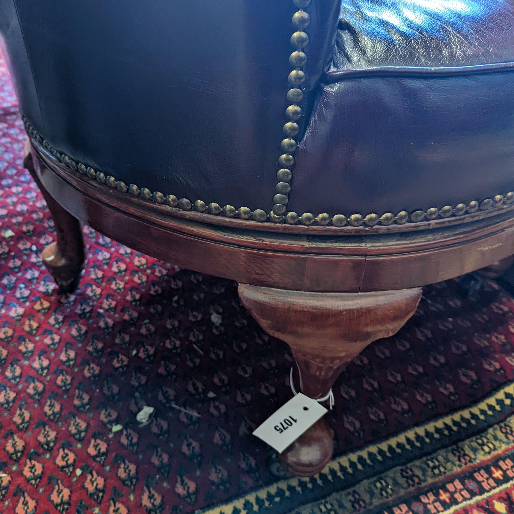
Question: Which would the camera see as farther away: the white paper auction tag or the cabriole leg @ 66,234? Return JSON.
Answer: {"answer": "cabriole leg"}

Question: real length of the cabriole leg @ 66,234 (millimeters)? Return JSON.
Answer: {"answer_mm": 203}

Question: Judging by the image, how wide do you think the white paper auction tag is (millimeters)? Return JSON.
Answer: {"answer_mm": 35}

Question: Judging from the image, how far is the cabriole leg @ 66,234 from the white paper auction tag @ 290,422 (millimeters)? Return JSON.
Answer: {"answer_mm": 350}

